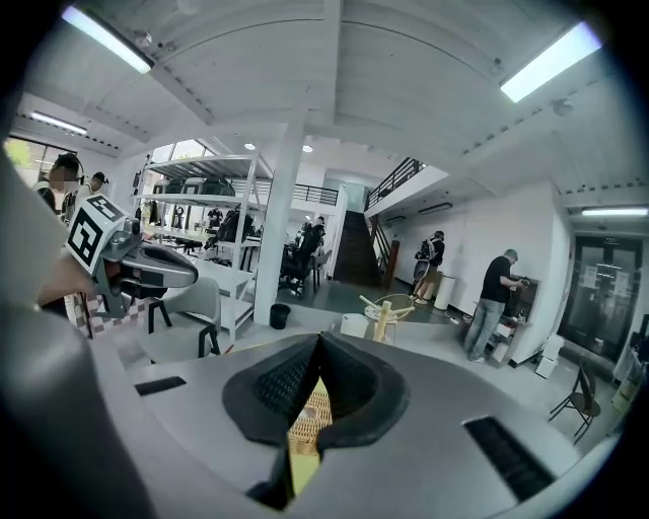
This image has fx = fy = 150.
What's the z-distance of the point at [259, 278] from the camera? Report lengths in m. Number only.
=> 1.8
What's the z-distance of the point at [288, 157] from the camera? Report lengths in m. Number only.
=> 1.7
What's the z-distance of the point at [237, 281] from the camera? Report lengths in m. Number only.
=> 1.6
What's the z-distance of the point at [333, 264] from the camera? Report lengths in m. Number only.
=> 3.7
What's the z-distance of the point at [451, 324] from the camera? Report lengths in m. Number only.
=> 2.0
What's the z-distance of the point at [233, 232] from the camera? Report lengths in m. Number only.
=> 1.3
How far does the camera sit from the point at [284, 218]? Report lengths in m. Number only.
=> 1.8
